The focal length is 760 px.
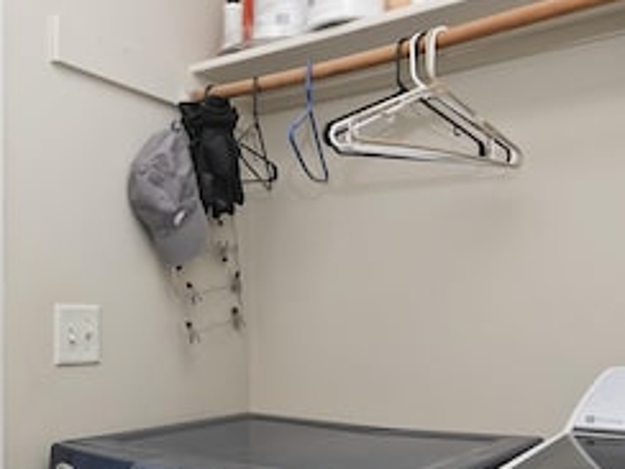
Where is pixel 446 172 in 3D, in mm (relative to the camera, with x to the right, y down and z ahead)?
(280, -128, 1799)

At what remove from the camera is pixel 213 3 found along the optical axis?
197cm

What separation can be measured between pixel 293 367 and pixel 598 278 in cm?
71

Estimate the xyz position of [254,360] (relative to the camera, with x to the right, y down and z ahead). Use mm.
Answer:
(-157, 331, 1975)

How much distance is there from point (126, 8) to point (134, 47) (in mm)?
84

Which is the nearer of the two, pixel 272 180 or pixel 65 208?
pixel 65 208

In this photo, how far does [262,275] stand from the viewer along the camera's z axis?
198cm

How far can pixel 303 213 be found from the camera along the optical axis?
76.4 inches

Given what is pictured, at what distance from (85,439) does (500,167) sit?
1.03m

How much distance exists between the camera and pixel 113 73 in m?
1.60

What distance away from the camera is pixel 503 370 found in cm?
169

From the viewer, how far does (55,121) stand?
1.46m

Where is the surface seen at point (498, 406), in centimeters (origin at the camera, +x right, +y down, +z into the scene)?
(38, 37, 168)

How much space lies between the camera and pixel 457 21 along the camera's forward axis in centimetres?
164

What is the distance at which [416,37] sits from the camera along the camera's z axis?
154cm

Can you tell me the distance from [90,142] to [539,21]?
33.8 inches

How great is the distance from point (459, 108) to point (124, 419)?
2.95ft

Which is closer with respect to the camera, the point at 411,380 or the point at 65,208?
the point at 65,208

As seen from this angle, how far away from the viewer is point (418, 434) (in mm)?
1618

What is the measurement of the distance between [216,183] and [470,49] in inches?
24.1

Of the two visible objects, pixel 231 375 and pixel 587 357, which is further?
pixel 231 375
